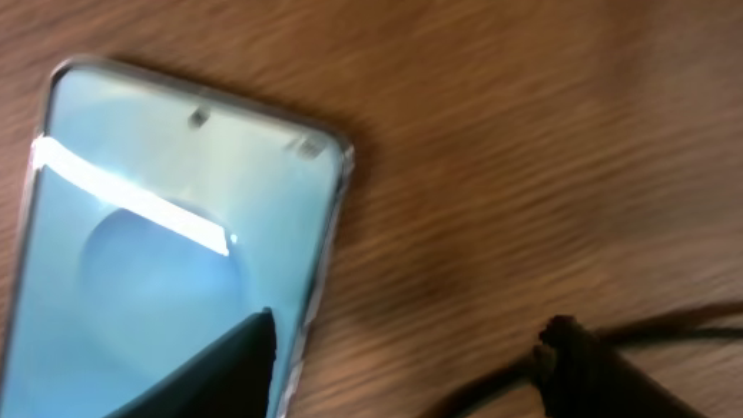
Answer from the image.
- which way to nudge the arm for the phone, left or right
- Left.
- In the direction the gripper is pointing, how far off is the phone?
- 2.3 centimetres.
